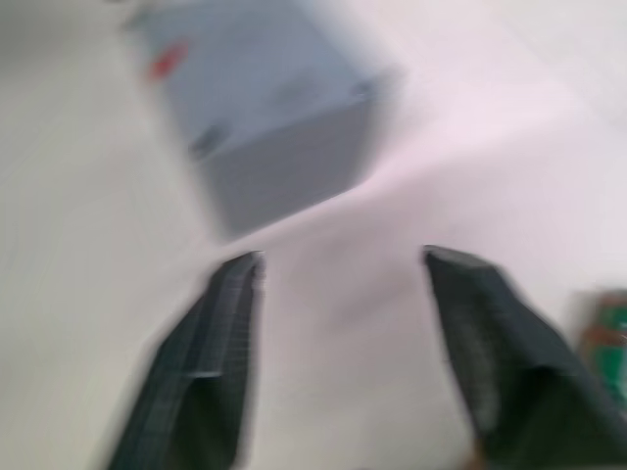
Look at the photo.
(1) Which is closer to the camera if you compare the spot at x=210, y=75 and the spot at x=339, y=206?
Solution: the spot at x=210, y=75
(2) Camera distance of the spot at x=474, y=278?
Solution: 72 mm
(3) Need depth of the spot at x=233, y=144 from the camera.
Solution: 116 mm
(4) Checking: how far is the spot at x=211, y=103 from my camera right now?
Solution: 124 mm
